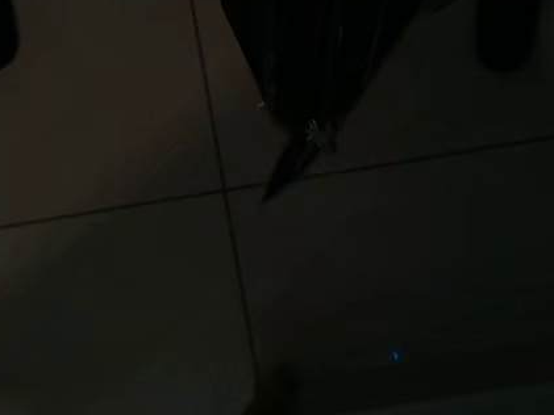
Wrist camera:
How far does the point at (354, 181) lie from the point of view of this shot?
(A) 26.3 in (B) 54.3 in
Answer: (A)
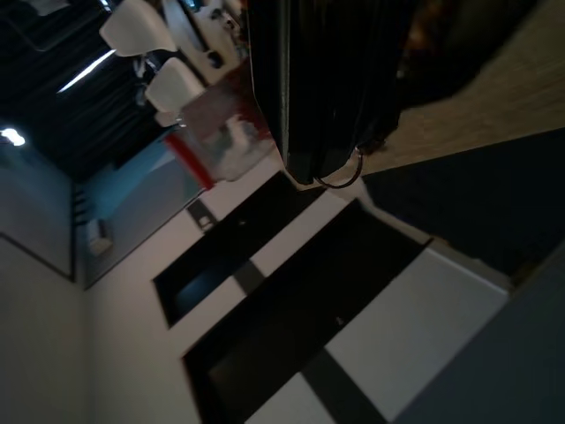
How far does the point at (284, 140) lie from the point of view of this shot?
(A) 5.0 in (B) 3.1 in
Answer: (B)
